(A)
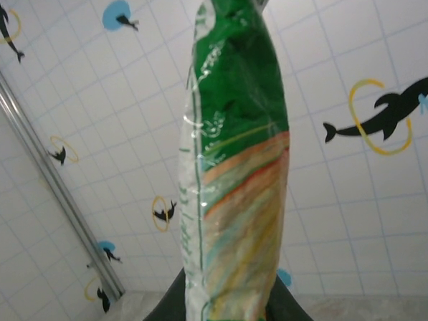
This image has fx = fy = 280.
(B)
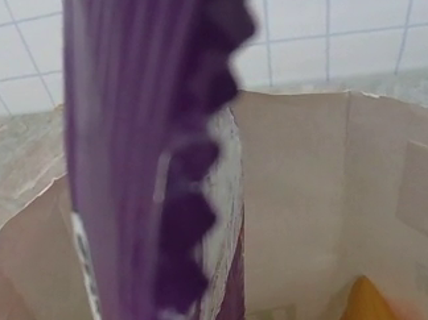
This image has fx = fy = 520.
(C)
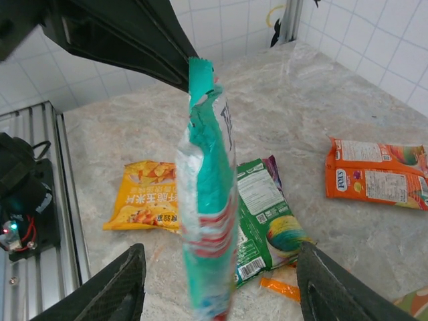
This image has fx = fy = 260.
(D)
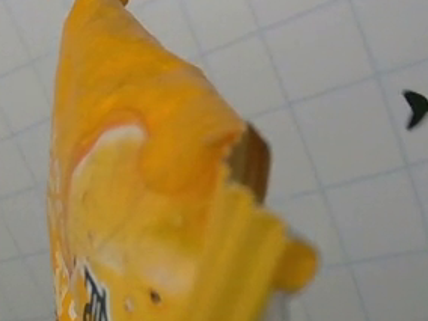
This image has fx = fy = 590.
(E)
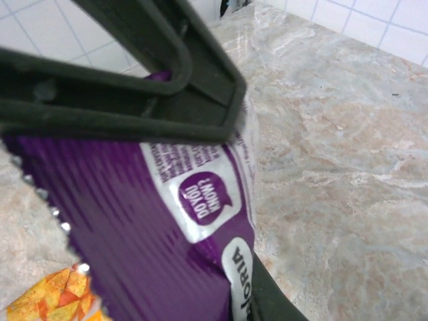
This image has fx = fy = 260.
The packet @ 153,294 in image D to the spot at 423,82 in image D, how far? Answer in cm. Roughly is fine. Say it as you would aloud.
fifty-two centimetres
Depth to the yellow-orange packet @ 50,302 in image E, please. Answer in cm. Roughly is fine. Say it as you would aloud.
twenty-five centimetres
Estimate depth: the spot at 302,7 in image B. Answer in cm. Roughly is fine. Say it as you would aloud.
fifty-three centimetres
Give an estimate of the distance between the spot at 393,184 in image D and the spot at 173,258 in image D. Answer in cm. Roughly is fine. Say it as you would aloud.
fifty-five centimetres
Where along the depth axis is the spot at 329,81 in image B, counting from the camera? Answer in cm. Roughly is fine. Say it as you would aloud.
fifty-eight centimetres
